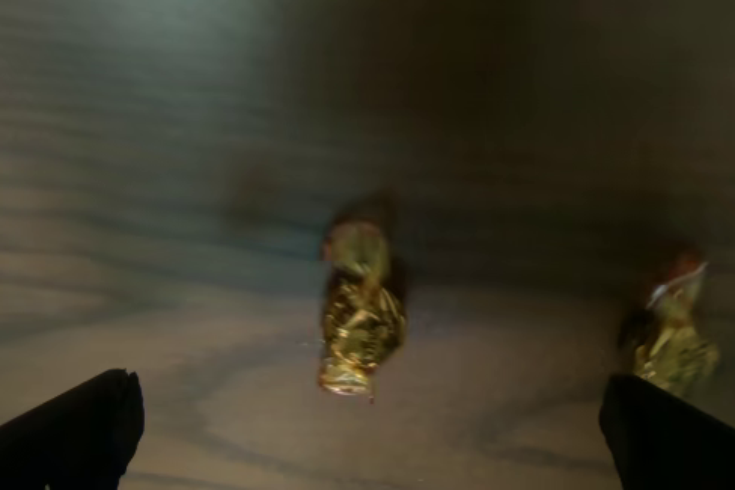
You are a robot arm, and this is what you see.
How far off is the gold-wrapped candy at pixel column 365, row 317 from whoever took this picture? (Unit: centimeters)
12.9
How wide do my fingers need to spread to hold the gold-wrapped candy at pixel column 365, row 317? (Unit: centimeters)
2.1
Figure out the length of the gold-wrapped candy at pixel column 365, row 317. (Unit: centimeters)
4.8
